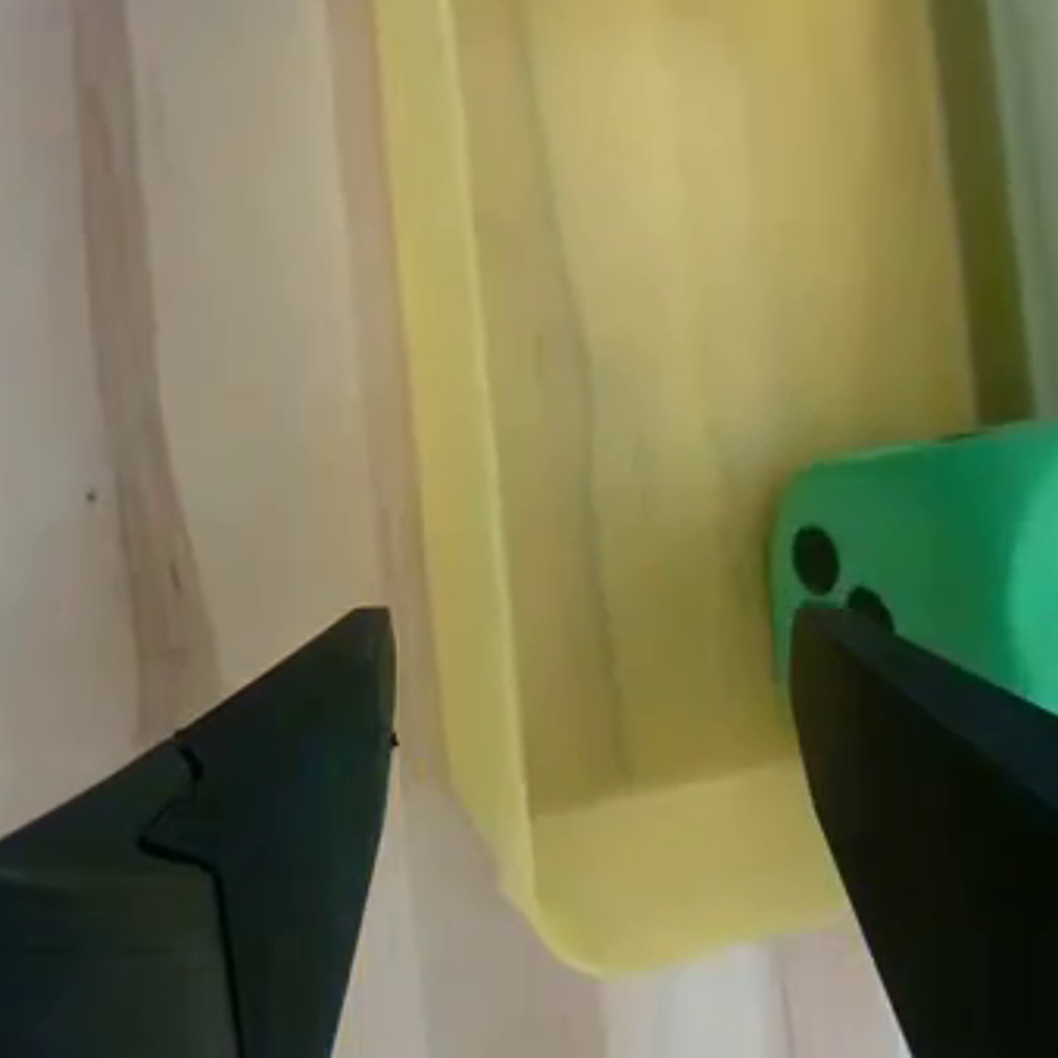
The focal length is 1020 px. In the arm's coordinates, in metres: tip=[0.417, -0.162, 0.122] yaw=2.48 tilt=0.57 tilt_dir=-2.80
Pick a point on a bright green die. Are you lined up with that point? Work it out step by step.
Bright green die: pixel (1040, 544)
Where the gripper would land: (384, 634)
Error right in the picture ≈ 0.113 m
Error up in the picture ≈ 0.019 m
Picture right, in the arm's axes = (cos(yaw), sin(yaw)) = (cos(2.48), sin(2.48)) = (-0.789, 0.614)
Picture up, in the arm's axes = (-sin(yaw), cos(yaw)) = (-0.614, -0.789)
Move = error right × picture right + error up × picture up = 0.113 × (-0.789, 0.614) + 0.019 × (-0.614, -0.789) = (-0.101, 0.054) m
Goal = tip + move = (0.417, -0.162) + (-0.101, 0.054) = (0.316, -0.108) m
Length of the move = √((-0.101)² + 0.054²) = 0.115 m
Lined up (within 0.02 m)? 0.115 ≥ 0.02, so no
